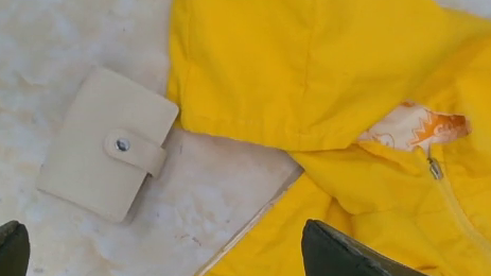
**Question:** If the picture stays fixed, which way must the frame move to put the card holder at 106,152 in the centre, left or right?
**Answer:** Left

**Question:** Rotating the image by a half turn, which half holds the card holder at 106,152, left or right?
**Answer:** Right

